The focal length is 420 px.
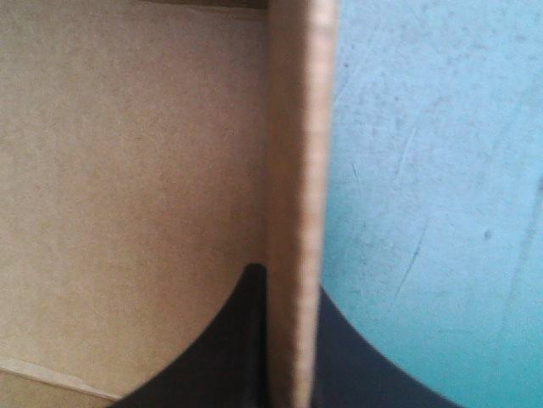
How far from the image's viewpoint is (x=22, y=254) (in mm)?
222

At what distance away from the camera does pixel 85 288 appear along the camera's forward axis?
0.223m

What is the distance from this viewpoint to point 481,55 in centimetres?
21.2

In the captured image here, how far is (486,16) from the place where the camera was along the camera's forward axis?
0.211m

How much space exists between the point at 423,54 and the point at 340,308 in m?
0.138

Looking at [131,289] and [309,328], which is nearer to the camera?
[309,328]

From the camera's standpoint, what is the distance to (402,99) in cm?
21.5

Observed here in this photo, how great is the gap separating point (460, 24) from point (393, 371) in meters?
0.195

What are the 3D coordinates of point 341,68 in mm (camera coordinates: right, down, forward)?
(36, -59, 214)

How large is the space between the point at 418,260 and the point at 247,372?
17.2cm

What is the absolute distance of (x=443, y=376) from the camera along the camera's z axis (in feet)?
0.742

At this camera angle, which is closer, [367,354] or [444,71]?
[367,354]

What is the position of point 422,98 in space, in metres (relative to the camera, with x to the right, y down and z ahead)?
(0.077, -0.044, 0.215)

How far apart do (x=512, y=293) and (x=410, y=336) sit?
5.8cm

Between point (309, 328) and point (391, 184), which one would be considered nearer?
point (309, 328)

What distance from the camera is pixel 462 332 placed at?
0.224m

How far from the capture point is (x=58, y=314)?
22.5 centimetres

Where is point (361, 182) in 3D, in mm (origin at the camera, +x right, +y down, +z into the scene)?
(47, -1, 218)

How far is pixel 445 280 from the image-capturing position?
0.727 feet

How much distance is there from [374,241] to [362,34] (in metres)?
0.107

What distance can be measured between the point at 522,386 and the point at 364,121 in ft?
0.541
